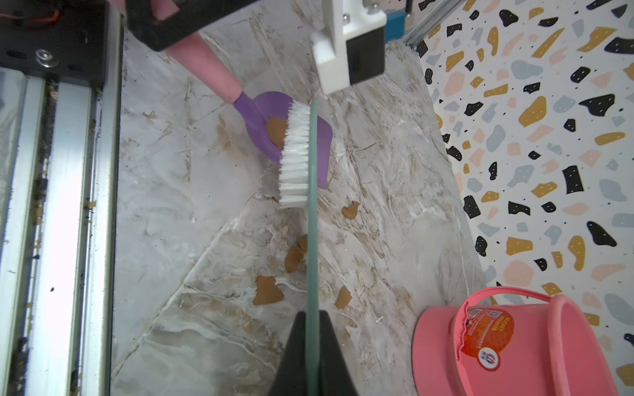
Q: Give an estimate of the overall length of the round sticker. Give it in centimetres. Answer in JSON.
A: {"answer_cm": 7.2}
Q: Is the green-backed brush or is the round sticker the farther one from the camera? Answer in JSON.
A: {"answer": "round sticker"}
